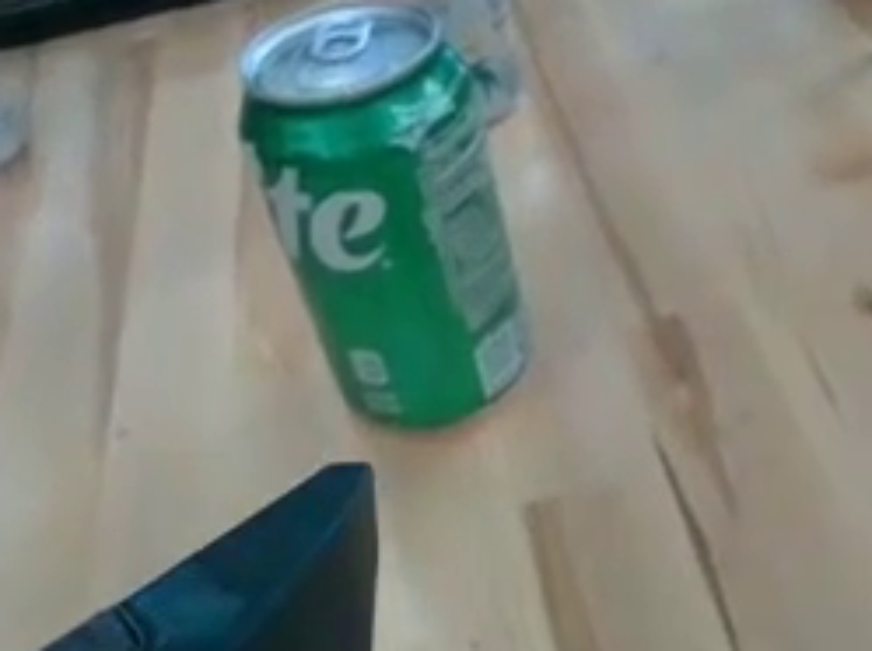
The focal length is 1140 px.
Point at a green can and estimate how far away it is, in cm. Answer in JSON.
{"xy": [362, 96], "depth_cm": 28.7}
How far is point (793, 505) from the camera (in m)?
0.321
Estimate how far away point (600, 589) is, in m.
0.311
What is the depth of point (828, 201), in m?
0.420
